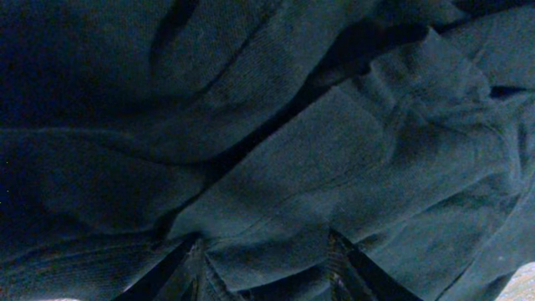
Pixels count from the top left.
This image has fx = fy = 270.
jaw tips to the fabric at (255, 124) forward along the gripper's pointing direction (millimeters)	7
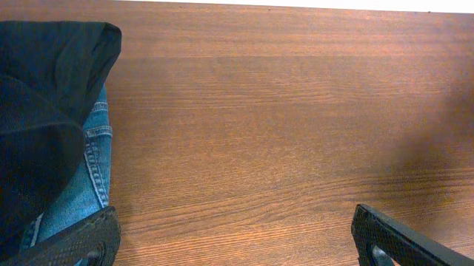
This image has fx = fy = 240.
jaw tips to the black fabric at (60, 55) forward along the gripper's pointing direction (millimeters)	209
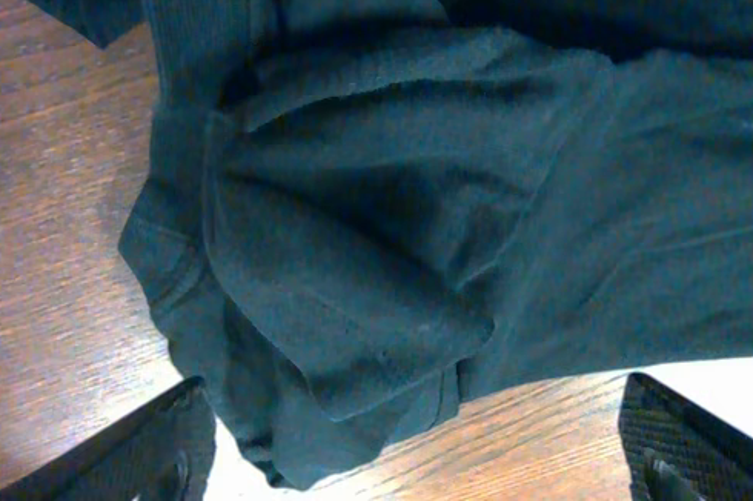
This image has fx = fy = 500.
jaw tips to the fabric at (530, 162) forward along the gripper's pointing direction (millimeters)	71
